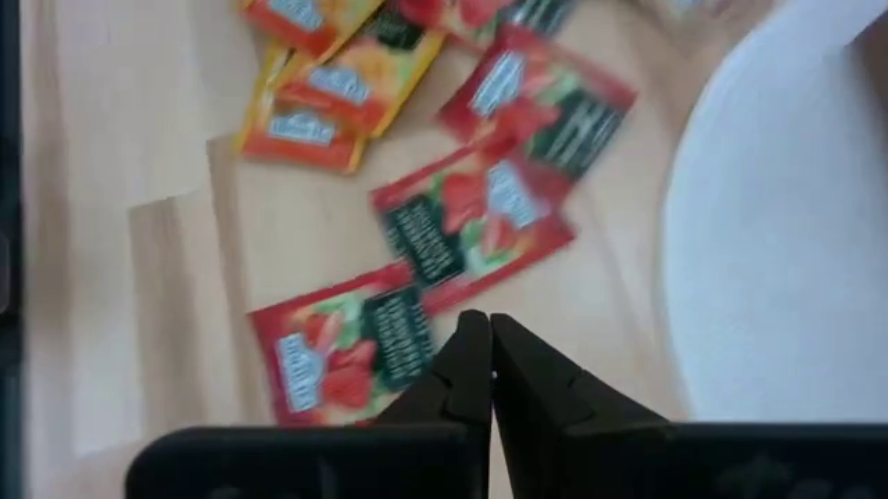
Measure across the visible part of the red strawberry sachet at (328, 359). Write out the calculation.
Real size ≈ 7.0 cm
Edge pixels: (269, 380), (427, 325)
Size in pixels = √((427 - 269)² + (380 - 325)²) = 167 px
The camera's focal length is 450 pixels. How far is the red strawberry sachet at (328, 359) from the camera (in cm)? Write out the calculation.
Distance from the camera = focal length × real size / size in pixels = 450 × 7.0 / 167 = 18.9 cm
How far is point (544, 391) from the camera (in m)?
0.067
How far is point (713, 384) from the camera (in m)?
0.175
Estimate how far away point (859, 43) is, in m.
0.210
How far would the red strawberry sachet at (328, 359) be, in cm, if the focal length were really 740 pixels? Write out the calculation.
Distance from the camera = focal length × real size / size in pixels = 740 × 7.0 / 167 = 31.0 cm
